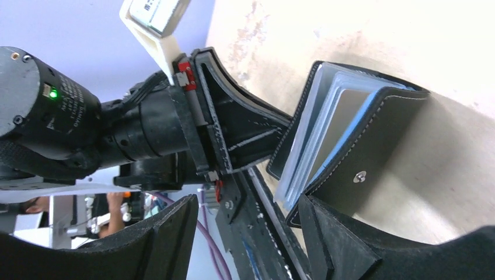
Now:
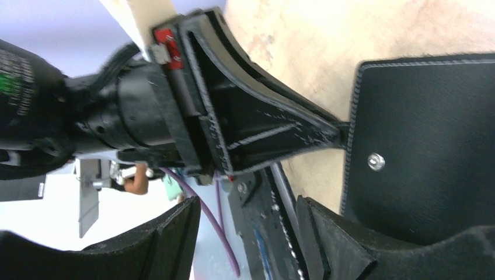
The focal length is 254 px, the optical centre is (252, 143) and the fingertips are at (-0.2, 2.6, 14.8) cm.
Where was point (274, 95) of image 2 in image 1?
[260, 107]
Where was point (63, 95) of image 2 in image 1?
[99, 114]
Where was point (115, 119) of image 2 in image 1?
[139, 132]
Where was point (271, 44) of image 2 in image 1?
[247, 80]
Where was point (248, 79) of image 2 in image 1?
[242, 96]
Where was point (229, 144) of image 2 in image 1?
[229, 147]
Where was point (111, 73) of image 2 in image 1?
[139, 96]
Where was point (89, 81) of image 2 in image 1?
[121, 102]
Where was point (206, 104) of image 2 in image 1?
[213, 115]
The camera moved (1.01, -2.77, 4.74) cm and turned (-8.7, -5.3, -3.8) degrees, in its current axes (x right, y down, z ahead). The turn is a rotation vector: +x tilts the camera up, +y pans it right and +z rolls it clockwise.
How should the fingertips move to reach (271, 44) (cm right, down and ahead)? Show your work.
Match in image 1: (247, 80)
Lens distortion: small
With the camera's turn undone = (247, 80) rotated by (8.7, 5.3, 3.8) degrees = (277, 37)
Parallax in y = 37 - 44 = -7 px, too small to triangulate
Depth ≈ 30.1 cm
Right of the camera = (x - centre x) × depth / focal length = (271 - 252) × 30.1 / 254 = 2.3 cm
Down from the camera = (y - centre y) × depth / focal length = (44 - 143) × 30.1 / 254 = -11.7 cm
From the fingertips = (right, down, depth) - fingertips = (2.3, -11.7, 30.1) - (-0.2, 2.6, 14.8) = (2.5, -14.3, 15.3) cm
Between the fingers? no
